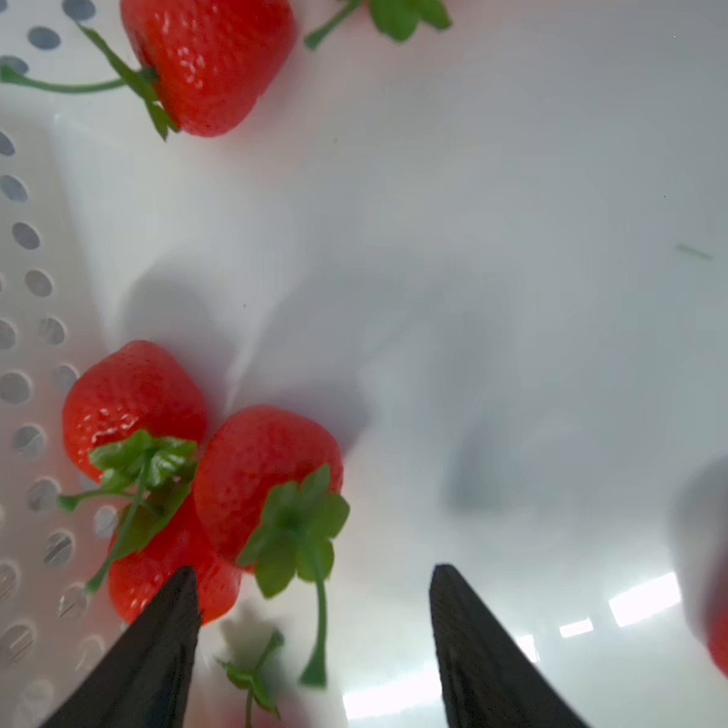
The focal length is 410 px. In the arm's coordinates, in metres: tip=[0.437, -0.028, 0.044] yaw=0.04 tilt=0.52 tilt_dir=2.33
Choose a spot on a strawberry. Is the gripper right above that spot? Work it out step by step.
Strawberry: at (272, 506)
Going straight down, the gripper lands at: (321, 582)
Offset right in the picture: about -0.009 m
Offset up in the picture: about 0.019 m
Picture right, in the arm's axes = (cos(yaw), sin(yaw)) = (cos(0.04), sin(0.04)) = (0.999, 0.040)
Picture up, in the arm's axes = (-sin(yaw), cos(yaw)) = (-0.040, 0.999)
Move = offset right * picture right + offset up * picture up = -0.009 * (0.999, 0.040) + 0.019 * (-0.040, 0.999) = (-0.010, 0.019) m
Target = tip + move = (0.437, -0.028) + (-0.010, 0.019) = (0.427, -0.009) m
Length of the move = sqrt((-0.010)^2 + 0.019^2) = 0.021 m
Lined up (within 0.02 m)? 0.021 >= 0.02, so no
